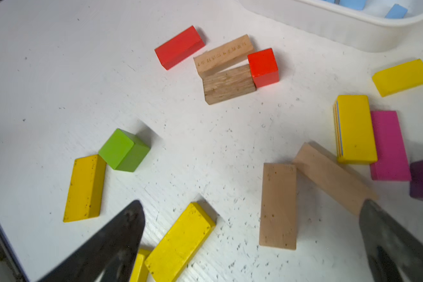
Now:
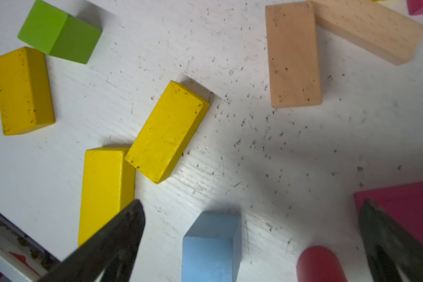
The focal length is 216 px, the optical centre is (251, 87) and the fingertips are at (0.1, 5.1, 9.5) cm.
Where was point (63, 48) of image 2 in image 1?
[123, 165]
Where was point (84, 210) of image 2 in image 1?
out of view
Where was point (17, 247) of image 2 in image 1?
out of view
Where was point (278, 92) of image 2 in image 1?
[265, 234]
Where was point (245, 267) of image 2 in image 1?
out of view
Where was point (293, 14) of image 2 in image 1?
[281, 173]
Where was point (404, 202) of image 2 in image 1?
out of view
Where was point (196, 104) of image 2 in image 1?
[205, 226]
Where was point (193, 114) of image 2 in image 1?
[202, 234]
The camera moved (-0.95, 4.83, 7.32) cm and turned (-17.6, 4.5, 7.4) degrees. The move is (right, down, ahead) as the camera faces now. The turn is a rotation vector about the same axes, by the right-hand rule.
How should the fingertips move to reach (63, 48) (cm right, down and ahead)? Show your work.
Match in image 1: (123, 165)
Lens distortion: small, but non-square pixels can throw off triangulation
Depth ≈ 15.4 cm
Right of the camera ≈ -13.5 cm
Down from the camera ≈ -2.6 cm
From the fingertips = (right, down, depth) - fingertips = (-13.5, -2.6, 15.4) - (0.1, 5.1, 9.5) = (-13.6, -7.7, 5.9) cm
Would the fingertips close on that exact spot? no
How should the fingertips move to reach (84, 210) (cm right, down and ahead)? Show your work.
Match in image 1: out of view, so can't triangulate
Depth ≈ 14.8 cm
Right of the camera ≈ -11.5 cm
Down from the camera ≈ 7.9 cm
From the fingertips = (right, down, depth) - fingertips = (-11.5, 7.9, 14.8) - (0.1, 5.1, 9.5) = (-11.6, 2.8, 5.3) cm
Would the fingertips close on that exact spot? no
